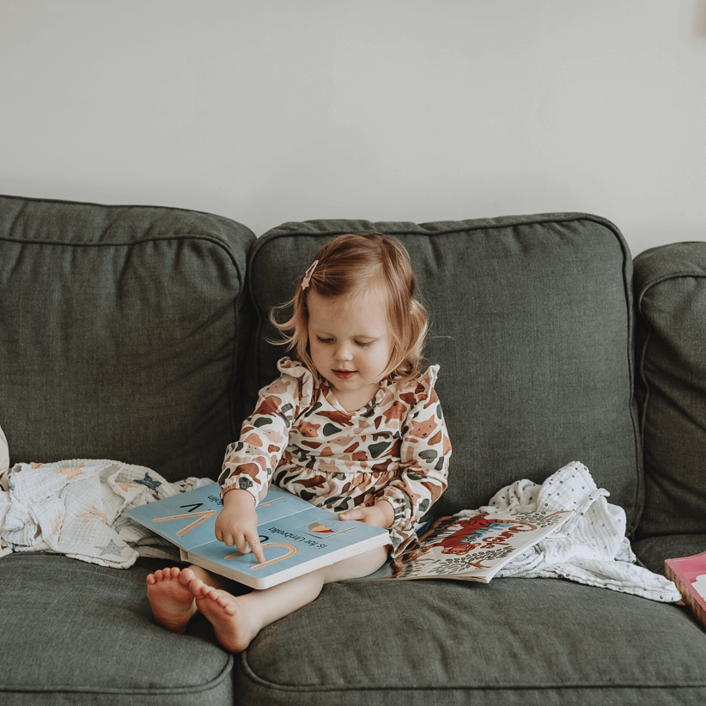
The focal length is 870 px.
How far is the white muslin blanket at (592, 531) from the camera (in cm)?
143.4
